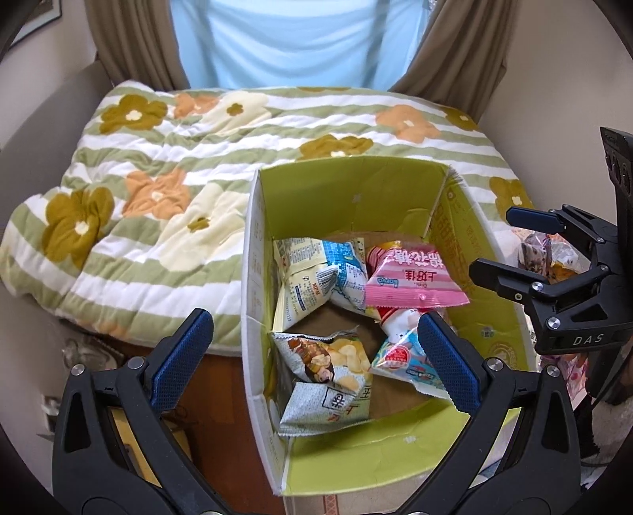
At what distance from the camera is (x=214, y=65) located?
3.293ft

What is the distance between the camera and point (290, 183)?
26.5cm

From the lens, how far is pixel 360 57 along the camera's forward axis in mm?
1063

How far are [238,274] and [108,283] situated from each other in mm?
361

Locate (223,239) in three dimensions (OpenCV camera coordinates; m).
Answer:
(-0.223, -0.012, 0.558)

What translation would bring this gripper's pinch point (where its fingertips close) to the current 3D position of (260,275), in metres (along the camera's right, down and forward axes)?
(-0.051, -0.006, 0.088)

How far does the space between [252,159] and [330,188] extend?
1.669ft

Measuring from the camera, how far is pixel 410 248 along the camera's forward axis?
0.269 meters

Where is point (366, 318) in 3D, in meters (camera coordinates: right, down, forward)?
(0.062, 0.091, 0.284)

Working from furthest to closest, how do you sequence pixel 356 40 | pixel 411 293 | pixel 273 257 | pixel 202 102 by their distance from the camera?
pixel 356 40 > pixel 202 102 > pixel 273 257 > pixel 411 293

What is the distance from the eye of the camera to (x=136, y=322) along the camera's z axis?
0.421 meters

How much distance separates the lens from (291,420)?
0.528 feet

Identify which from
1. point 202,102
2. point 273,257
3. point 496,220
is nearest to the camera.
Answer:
point 273,257

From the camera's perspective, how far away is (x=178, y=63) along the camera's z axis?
2.830ft

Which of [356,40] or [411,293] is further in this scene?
[356,40]

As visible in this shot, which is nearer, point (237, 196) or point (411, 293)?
point (411, 293)

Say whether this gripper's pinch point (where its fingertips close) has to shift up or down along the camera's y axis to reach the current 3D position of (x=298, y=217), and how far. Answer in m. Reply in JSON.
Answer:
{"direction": "up", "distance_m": 0.068}

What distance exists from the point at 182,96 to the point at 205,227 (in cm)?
76.7

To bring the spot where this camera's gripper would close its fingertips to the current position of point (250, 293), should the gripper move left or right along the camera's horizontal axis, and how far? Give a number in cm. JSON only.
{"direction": "left", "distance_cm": 5.2}

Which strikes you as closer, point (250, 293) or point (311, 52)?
point (250, 293)

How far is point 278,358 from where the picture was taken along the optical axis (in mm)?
214

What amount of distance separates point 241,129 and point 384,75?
0.989m

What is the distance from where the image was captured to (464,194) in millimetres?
262

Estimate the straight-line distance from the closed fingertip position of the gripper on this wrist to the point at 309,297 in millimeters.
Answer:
101

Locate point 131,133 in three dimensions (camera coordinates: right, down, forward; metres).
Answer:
(-0.660, -0.395, 0.621)

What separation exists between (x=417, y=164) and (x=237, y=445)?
1.092m

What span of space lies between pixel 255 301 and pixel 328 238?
0.172 m
